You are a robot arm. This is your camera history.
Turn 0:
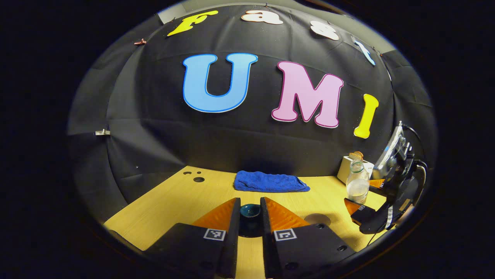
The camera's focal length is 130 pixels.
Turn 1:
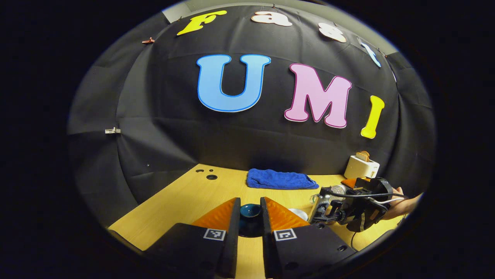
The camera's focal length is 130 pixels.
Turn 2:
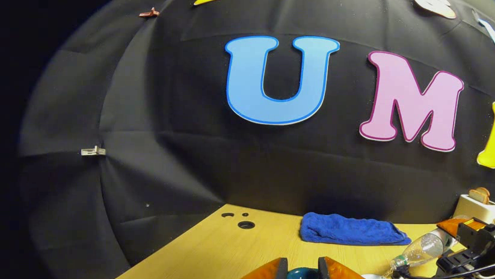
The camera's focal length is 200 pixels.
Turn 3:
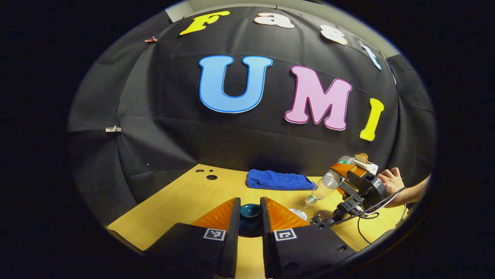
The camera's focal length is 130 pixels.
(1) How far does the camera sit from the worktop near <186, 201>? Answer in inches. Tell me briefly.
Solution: The scene depth at the worktop near <186, 201> is 12.9 inches.
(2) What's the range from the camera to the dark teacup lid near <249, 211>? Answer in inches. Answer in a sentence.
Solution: The picture puts the dark teacup lid near <249, 211> at a depth of 4.5 inches.
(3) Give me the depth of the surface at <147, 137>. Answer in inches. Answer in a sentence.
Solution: Seen from the camera, the surface at <147, 137> lies at a depth of 20.8 inches.
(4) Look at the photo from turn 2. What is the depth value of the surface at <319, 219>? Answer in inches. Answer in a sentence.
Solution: The picture puts the surface at <319, 219> at a depth of 20.6 inches.
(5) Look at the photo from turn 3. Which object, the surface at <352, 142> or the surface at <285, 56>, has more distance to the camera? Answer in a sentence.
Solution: Looking at the surface at <352, 142> and the surface at <285, 56>, the one further back is the surface at <352, 142>.
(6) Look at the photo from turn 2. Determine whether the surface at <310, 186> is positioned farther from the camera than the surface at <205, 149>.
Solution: no
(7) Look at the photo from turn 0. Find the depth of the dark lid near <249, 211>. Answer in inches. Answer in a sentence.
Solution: Along the camera's viewing axis, the dark lid near <249, 211> is 4.5 inches out.
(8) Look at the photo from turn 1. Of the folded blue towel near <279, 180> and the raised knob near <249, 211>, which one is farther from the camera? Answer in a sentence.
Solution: As for the raised knob near <249, 211> and the folded blue towel near <279, 180>, the farther away is the folded blue towel.
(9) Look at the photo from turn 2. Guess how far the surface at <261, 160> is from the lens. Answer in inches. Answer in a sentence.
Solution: The surface at <261, 160> has a depth from the camera of 22.9 inches.
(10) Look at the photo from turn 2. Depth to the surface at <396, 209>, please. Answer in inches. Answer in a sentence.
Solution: The range from the camera to the surface at <396, 209> is 17.6 inches.
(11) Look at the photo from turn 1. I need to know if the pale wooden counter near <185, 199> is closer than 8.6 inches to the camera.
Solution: no
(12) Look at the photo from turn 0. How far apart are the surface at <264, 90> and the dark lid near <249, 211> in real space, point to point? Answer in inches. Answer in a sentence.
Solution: The segment joining the surface at <264, 90> and the dark lid near <249, 211> has a length of 19.1 inches.
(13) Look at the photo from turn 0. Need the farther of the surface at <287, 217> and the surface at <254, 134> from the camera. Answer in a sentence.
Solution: Of the surface at <287, 217> and the surface at <254, 134>, the one farther from the camera is the surface at <254, 134>.
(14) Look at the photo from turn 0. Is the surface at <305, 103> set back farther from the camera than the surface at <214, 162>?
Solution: no
